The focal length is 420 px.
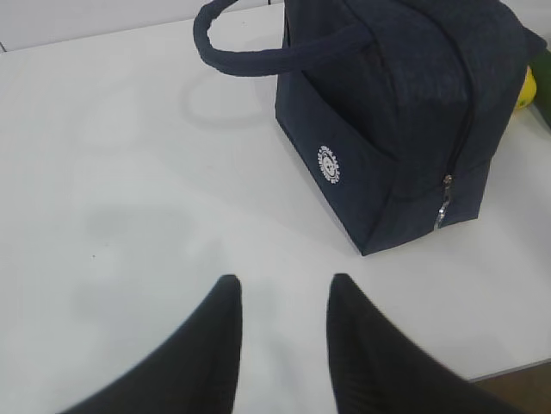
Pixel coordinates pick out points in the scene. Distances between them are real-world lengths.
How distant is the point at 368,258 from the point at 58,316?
280 mm

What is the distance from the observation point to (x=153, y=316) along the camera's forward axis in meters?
0.368

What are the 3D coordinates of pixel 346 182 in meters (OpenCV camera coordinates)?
(0.061, -0.009, 0.365)

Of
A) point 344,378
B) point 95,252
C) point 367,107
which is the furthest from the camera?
point 95,252

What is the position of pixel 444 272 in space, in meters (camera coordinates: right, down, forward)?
(0.150, 0.070, 0.377)

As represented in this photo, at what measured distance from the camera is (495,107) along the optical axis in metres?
0.292

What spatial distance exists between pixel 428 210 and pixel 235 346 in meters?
0.283

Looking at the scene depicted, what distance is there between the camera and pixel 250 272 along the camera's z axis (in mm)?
387

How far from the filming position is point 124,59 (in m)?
0.598

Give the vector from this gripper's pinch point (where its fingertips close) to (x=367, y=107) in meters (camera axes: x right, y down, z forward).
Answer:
(0.061, -0.095, 0.177)

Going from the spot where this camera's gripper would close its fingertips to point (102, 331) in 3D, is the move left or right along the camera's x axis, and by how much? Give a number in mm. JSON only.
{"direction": "left", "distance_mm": 149}

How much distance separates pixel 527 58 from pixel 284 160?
0.244m

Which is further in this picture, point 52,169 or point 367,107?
point 52,169

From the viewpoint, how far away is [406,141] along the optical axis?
0.286 m

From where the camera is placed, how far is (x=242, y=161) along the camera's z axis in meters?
0.471

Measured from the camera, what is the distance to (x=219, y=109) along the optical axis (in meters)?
0.524

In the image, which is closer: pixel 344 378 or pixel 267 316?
pixel 344 378

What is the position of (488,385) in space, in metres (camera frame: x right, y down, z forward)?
(0.160, 0.144, 0.320)

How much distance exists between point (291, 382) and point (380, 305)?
0.098 m

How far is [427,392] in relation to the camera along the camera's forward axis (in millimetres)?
65

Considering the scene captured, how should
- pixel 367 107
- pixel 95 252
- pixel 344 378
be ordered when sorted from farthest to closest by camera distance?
pixel 95 252
pixel 367 107
pixel 344 378

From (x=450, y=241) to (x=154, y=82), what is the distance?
41.0cm

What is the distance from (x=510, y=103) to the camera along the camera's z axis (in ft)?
0.989

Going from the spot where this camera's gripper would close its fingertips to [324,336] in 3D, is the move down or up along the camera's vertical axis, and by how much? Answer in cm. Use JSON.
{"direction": "down", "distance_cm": 8.3}

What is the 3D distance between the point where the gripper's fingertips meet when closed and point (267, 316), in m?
0.252

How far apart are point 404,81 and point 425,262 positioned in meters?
0.185
